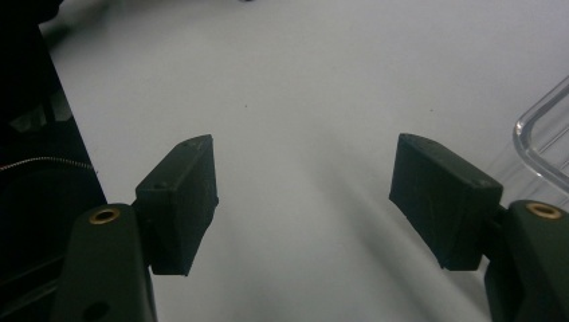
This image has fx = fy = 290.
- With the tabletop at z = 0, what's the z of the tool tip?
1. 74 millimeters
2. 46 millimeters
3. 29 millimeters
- 2
